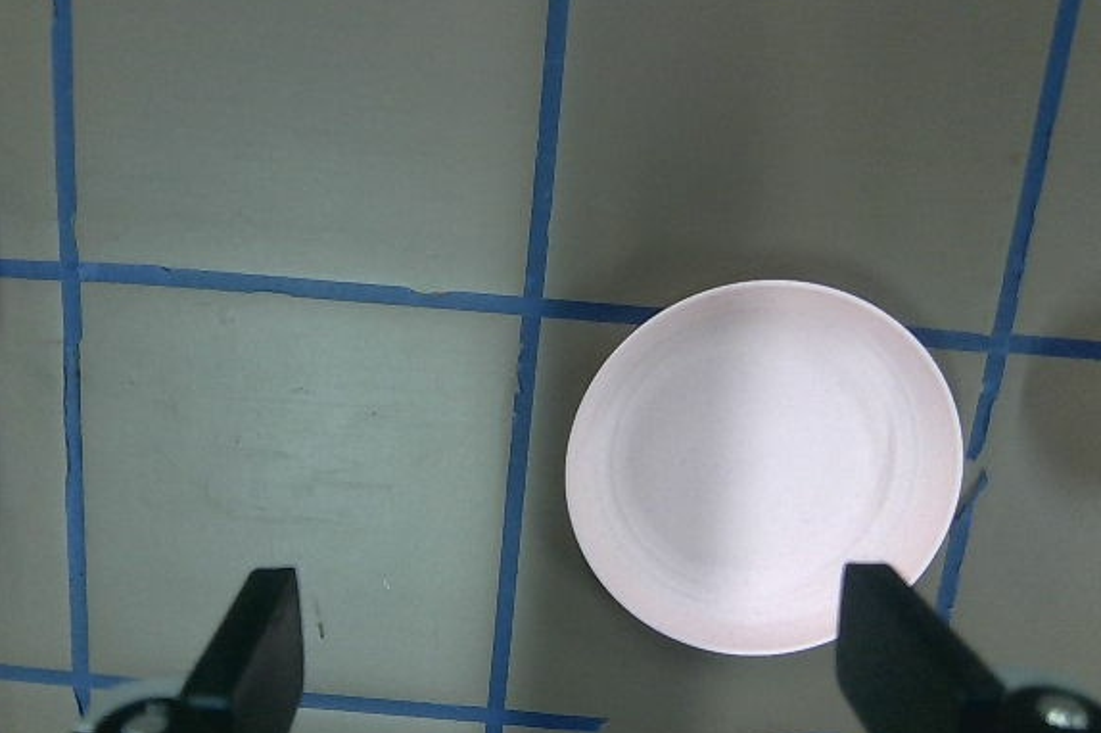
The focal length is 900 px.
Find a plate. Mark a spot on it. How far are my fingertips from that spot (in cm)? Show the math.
Where the fingertips would meet: pixel (567, 588), depth: about 15.9 cm
Plate: pixel (766, 440), depth: about 47.1 cm
Forward = object depth - fingertip depth = 47.1 - 15.9 = 31.2 cm
Right of the fingertips: about 12.7 cm
Down from the fingertips: about -0.2 cm
Straight-line distance = sqrt(forward^2 + right^2 + down^2) = sqrt(31.2^2 + 12.7^2 + (-0.2)^2) = 33.7 cm
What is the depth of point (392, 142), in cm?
44.6
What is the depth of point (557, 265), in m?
0.458
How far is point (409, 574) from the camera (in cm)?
49.7
